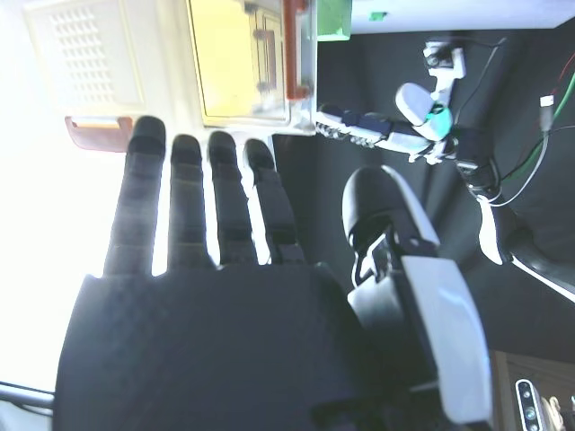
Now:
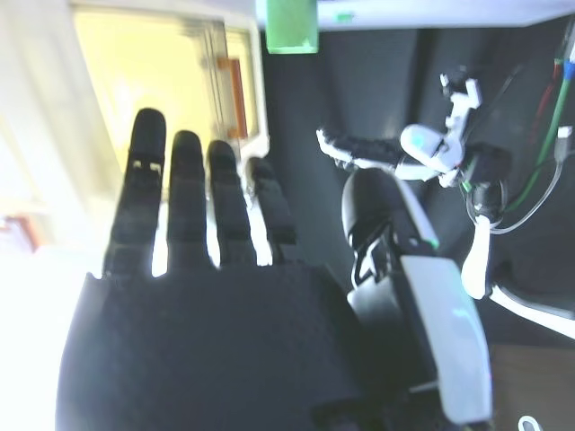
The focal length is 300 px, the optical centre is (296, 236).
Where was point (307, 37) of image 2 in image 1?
[341, 26]
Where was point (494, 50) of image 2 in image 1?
[518, 63]
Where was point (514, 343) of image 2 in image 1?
[535, 357]
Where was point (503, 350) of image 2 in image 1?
[523, 363]
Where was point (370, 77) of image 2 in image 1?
[398, 85]
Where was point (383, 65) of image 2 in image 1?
[411, 74]
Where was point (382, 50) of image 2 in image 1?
[410, 61]
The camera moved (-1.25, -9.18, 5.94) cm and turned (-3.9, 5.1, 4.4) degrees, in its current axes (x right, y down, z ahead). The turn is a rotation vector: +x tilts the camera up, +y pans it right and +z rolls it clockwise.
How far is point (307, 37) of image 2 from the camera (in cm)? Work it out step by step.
Same point in image 1: (341, 26)
Lens distortion: small
With the camera's turn undone = (341, 26) rotated by (3.9, -5.1, -4.4) degrees = (298, -6)
Disparity in y = -6 - 37 = -43 px
Pixels from centre = -6 - 236 = -242 px
Depth = (focal length × move down - pixels from centre × move ahead) / disparity = (300 × (-9.18) - (-242) × 5.94) / (-43) = (-2754 - (-1437.48)) / (-43) = -1316.52 / (-43) = 30.6 cm
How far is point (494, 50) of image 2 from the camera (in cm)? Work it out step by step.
Same point in image 1: (518, 63)
Lens distortion: too large to triangulate
Depth by eye ≈ 73.5 cm
